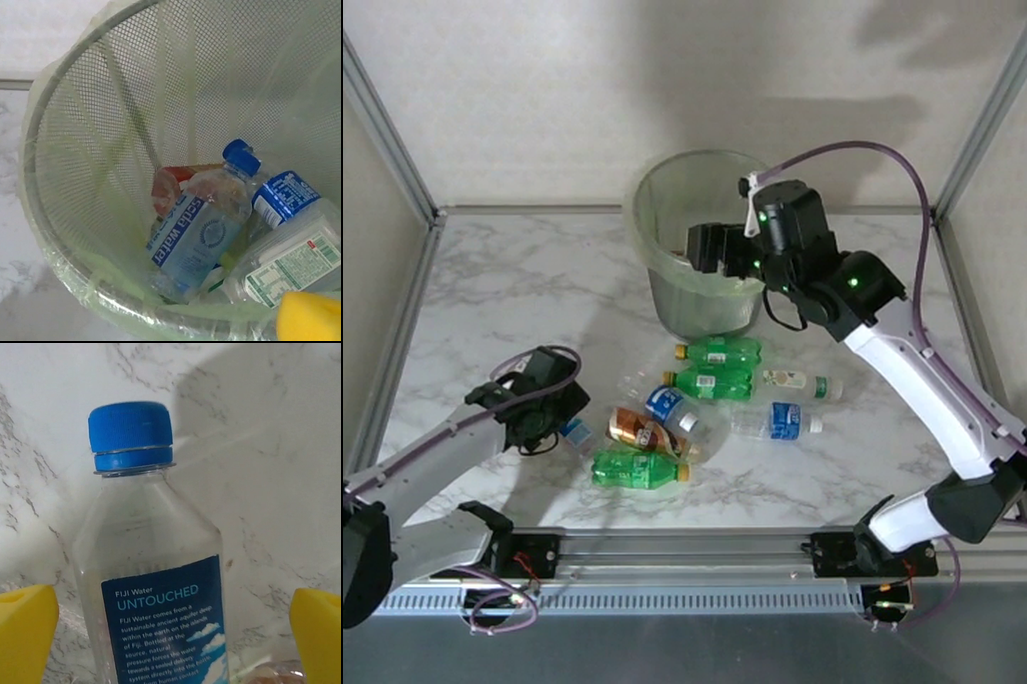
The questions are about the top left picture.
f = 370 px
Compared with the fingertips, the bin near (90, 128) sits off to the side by 0.03 meters left.
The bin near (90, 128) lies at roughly 0.31 meters from the camera.
